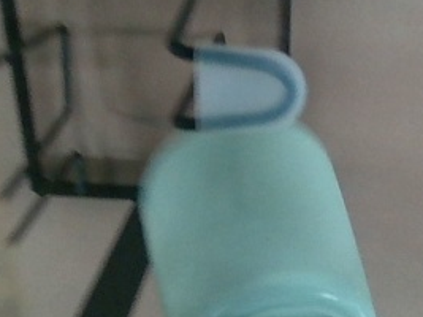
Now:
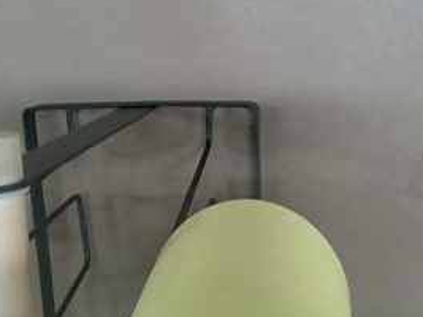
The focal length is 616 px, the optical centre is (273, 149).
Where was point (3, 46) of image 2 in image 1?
out of view
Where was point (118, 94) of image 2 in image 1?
out of view
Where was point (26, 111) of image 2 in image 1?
out of view
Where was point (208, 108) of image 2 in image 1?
out of view
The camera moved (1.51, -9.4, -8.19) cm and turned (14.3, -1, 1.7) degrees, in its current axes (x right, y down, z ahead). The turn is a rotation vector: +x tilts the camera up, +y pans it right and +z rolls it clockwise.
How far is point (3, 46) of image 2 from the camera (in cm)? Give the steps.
In image 1: out of view, so can't triangulate
Depth ≈ 34.3 cm
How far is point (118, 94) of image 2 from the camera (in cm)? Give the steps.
In image 1: out of view, so can't triangulate
Depth ≈ 34.5 cm
